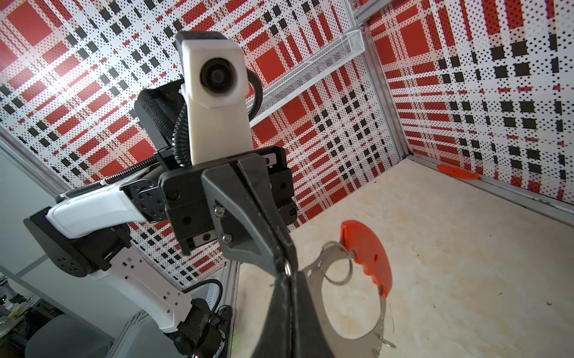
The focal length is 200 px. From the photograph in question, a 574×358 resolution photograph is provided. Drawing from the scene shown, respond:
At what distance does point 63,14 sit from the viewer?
1.674 ft

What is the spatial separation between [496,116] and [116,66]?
0.94 metres

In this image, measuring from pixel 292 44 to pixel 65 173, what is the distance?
0.80 metres

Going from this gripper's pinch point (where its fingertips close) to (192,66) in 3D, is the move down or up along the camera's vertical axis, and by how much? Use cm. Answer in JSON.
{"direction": "up", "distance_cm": 10.7}

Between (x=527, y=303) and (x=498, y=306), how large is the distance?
1.34 inches

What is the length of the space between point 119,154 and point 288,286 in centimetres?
77.7

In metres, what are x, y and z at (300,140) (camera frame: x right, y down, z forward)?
(0.034, -0.115, 0.707)

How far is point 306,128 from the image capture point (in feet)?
2.29

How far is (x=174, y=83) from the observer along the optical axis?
19.2cm

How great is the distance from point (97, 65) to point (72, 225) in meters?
0.47

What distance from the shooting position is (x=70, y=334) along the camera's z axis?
36.90 inches

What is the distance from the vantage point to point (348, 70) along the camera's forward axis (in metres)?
0.66

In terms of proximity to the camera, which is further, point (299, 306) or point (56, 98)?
point (56, 98)

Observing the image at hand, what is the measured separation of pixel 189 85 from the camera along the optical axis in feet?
0.39

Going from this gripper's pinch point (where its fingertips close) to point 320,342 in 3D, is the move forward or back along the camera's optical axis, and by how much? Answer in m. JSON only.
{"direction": "back", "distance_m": 0.036}

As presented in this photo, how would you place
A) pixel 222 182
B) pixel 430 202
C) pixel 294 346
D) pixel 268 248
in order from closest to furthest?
pixel 294 346, pixel 268 248, pixel 222 182, pixel 430 202

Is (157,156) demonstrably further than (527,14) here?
No

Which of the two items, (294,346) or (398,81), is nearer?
(294,346)

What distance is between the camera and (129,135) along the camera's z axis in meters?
0.62

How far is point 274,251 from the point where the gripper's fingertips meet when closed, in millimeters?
17

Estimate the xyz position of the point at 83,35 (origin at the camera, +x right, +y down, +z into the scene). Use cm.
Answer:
(-54.6, -34.3, 52.9)

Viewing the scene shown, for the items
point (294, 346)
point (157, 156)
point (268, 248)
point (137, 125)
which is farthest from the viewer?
point (137, 125)

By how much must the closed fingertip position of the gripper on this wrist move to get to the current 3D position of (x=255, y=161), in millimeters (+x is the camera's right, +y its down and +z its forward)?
(-25, -60, 54)

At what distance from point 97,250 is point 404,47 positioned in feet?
2.57

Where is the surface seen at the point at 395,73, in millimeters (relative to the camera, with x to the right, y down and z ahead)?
(314, -288, 607)

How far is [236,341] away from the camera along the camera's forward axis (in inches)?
19.99

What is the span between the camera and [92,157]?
624 millimetres
